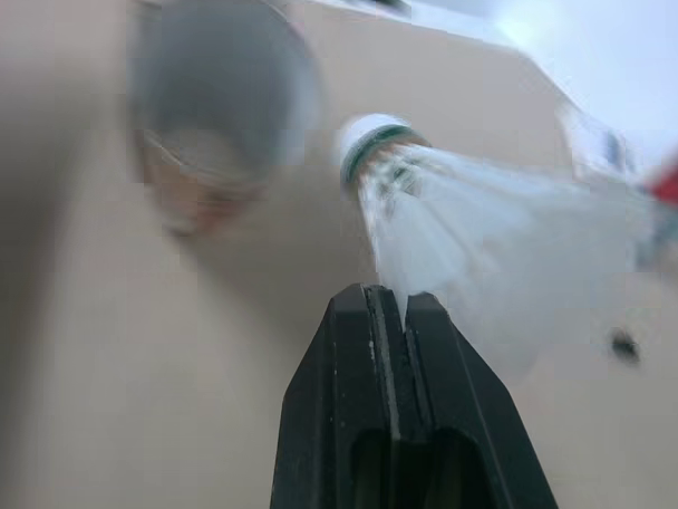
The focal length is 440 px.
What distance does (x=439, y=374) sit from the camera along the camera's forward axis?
64mm

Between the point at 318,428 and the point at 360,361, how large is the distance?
0.01 m

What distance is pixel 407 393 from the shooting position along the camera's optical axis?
0.06 m

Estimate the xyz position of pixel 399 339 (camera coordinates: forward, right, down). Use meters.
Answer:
(0.071, 0.010, 0.014)

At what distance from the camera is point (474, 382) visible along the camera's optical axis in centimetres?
6.5

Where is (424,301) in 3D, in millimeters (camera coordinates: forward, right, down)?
(79, 15, 9)

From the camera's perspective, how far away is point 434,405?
0.06 metres

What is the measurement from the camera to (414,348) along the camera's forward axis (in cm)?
6.8

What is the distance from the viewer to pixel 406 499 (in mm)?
60

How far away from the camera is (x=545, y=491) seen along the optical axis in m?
0.05

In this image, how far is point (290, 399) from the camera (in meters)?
0.07

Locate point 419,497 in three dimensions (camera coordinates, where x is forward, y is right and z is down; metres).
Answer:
(0.061, 0.011, 0.034)

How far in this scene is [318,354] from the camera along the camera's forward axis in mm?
71
